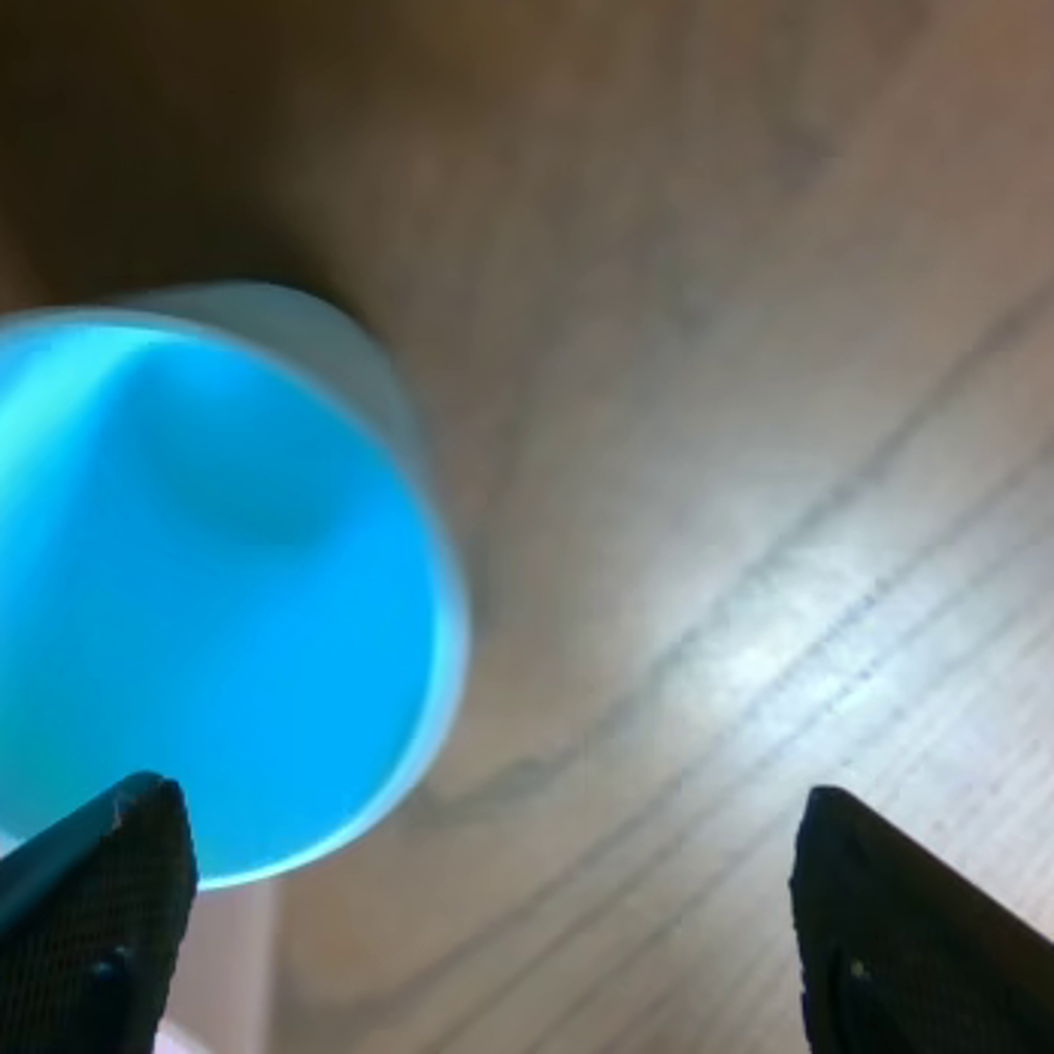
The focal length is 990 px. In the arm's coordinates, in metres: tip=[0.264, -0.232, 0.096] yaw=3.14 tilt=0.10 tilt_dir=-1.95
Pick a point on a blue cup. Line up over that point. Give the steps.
Blue cup: pixel (128, 570)
Where the gripper would land: (461, 497)
Gap right in the picture: about -0.059 m
Gap up in the picture: about -0.004 m
Picture right, in the arm's axes = (cos(yaw), sin(yaw)) = (cos(3.14), sin(3.14)) = (-1.000, 0.002)
Picture up, in the arm's axes = (-sin(yaw), cos(yaw)) = (-0.002, -1.000)
Move = gap right * picture right + gap up * picture up = -0.059 * (-1.000, 0.002) + (-0.004) * (-0.002, -1.000) = (0.059, 0.004) m
Goal = tip + move = (0.264, -0.232) + (0.059, 0.004) = (0.323, -0.228) m
Length of the move = sqrt(0.059^2 + 0.004^2) = 0.059 m
Already lined up (within 0.02 m)? 0.059 >= 0.02, so no
